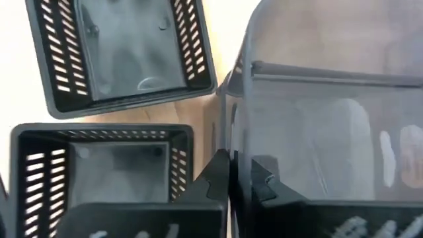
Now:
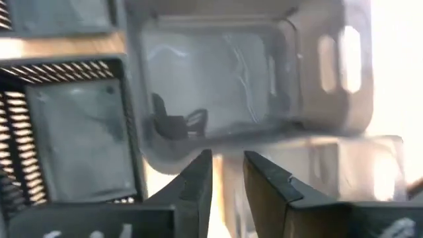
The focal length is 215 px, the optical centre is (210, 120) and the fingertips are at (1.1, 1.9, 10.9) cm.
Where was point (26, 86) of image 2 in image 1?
[70, 142]
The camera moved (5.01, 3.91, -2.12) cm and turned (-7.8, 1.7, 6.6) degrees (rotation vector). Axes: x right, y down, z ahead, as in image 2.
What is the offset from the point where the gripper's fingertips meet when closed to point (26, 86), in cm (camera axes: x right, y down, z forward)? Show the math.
Match in image 1: (70, 142)
Lens distortion: small
With the camera's turn undone = (70, 142) rotated by (7.8, -1.7, -6.6) degrees = (64, 129)
Disparity in y = 129 − 86 = 43 px
Pixels from centre = 129 − 120 = 9 px
Depth = (focal length × move down − pixels from centre × move ahead) ÷ disparity = (215 × 3.91 − 9 × (-2.12)) ÷ 43 = (840.65 − (-19.08)) ÷ 43 = 859.73 ÷ 43 = 20.0 cm
Right of the camera ≈ -17.3 cm
Down from the camera ≈ -3.2 cm
Offset = (right, down, depth) − fingertips = (-17.3, -3.2, 20.0) − (1.1, 1.9, 10.9) = (-18.4, -5.1, 9.1) cm
Between the fingers? no
